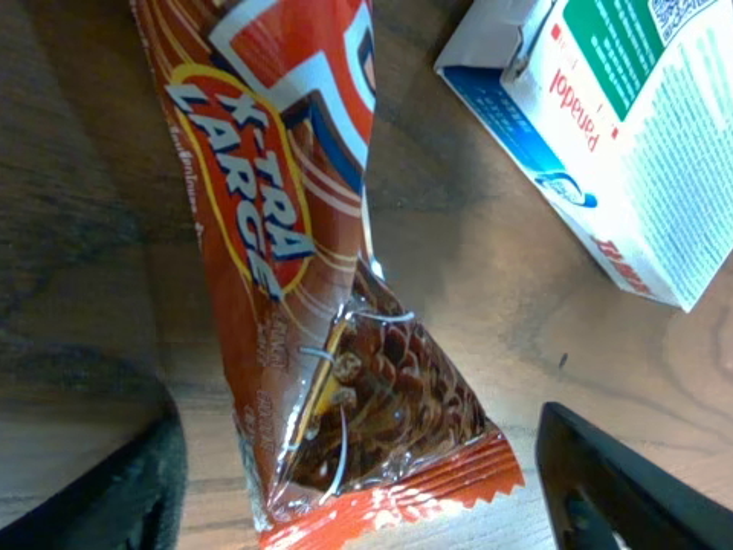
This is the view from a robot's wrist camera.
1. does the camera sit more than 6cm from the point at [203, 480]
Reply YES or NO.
YES
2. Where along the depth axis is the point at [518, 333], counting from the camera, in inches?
6.1
